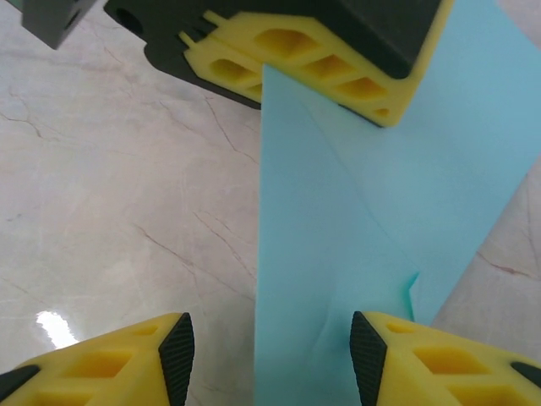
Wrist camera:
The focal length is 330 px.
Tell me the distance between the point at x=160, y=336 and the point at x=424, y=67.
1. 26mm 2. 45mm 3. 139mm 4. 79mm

4

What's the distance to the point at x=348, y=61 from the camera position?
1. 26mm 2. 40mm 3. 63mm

3

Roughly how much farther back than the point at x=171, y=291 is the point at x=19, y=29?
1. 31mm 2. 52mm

2

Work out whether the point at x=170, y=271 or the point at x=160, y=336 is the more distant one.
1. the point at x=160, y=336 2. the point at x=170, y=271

2

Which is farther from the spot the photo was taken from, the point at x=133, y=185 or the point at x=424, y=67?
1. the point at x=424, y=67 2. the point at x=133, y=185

2

